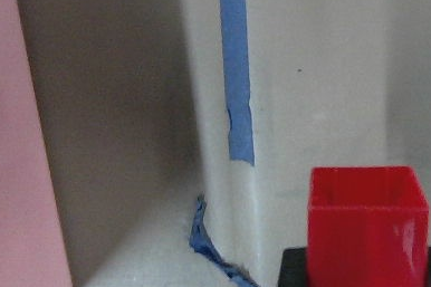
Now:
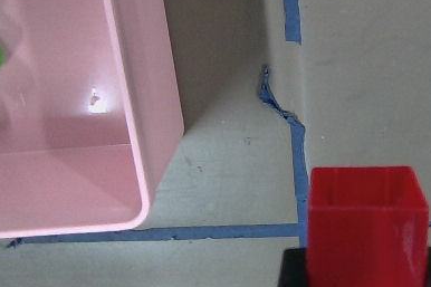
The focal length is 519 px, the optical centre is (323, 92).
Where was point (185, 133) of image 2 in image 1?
out of view
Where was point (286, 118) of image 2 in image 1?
[231, 277]
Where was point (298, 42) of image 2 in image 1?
[250, 163]
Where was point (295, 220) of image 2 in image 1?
out of view
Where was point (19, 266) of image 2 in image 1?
out of view
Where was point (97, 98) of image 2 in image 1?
out of view
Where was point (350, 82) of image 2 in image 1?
hidden
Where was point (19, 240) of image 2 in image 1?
out of view
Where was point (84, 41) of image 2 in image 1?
out of view
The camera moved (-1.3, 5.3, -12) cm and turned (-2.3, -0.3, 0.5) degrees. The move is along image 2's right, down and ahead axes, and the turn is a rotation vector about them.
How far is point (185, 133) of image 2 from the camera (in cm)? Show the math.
In image 1: out of view, so can't triangulate
Depth by eye ~ 35.4 cm
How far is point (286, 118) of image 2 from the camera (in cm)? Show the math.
In image 1: (231, 277)
Lens distortion: small
Without the rotation = (231, 277) rotated by (2.3, 0.3, -0.5) degrees = (237, 254)
Parallax in y = 254 - 118 = 136 px
Pixels from centre = 254 - 92 = 162 px
Depth = (focal length * move down - pixels from centre * move ahead) / parallax = (519 * 5.3 - 162 * (-12)) / 136 = (2750.7 - (-1944)) / 136 = 4694.7 / 136 = 34.5 cm
